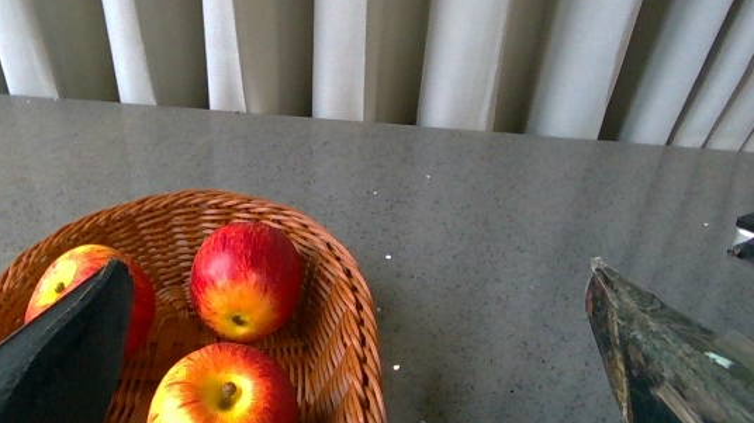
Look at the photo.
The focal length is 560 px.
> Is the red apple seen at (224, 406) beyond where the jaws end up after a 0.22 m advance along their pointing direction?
No
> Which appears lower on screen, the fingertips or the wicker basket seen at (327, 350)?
The wicker basket seen at (327, 350)
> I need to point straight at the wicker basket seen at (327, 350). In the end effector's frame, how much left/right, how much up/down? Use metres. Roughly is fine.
Right: 0.01 m / down: 0.20 m
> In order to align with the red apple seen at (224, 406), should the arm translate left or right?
Left
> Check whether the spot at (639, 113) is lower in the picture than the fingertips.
No
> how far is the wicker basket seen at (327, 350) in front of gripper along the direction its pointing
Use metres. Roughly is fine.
0.16 m
